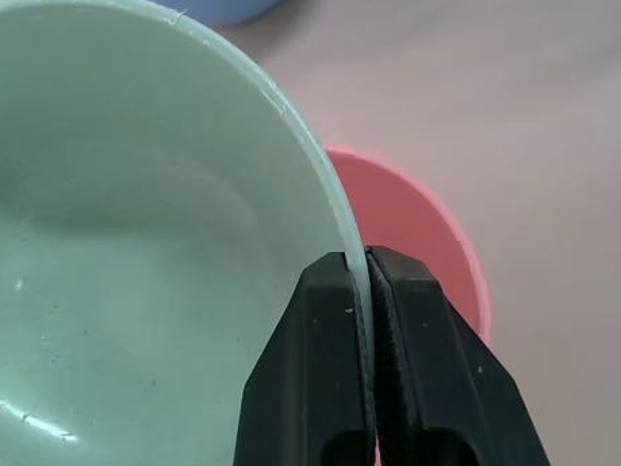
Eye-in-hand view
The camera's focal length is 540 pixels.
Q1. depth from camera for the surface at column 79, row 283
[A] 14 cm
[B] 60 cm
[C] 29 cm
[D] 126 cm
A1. A

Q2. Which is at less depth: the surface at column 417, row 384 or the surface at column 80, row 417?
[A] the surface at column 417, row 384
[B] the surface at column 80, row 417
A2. A

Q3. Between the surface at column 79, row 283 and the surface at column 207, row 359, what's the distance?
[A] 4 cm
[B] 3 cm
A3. A

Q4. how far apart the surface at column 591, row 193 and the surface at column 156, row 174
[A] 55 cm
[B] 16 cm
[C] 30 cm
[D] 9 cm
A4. B

